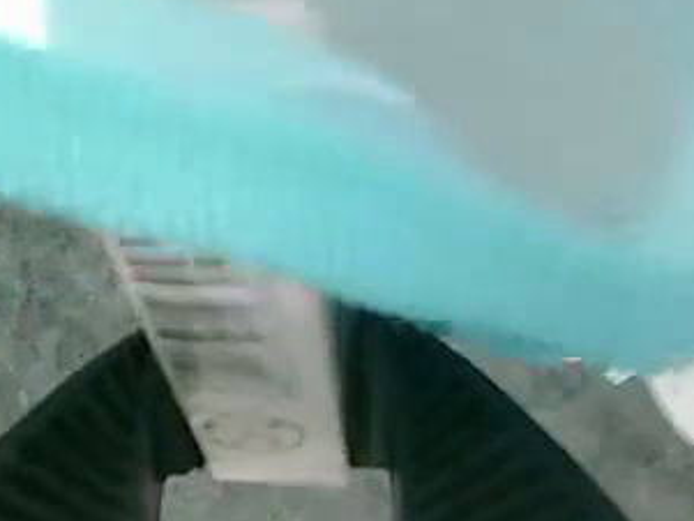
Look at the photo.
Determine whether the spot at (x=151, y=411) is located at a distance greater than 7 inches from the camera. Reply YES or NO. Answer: NO.
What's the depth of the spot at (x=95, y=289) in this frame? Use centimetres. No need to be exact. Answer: 22
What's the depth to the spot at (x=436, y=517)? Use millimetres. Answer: 110
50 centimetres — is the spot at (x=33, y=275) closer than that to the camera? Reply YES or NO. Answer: YES.
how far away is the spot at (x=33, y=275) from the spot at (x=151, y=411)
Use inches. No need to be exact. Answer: 4
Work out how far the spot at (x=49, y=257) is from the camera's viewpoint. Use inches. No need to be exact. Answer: 8
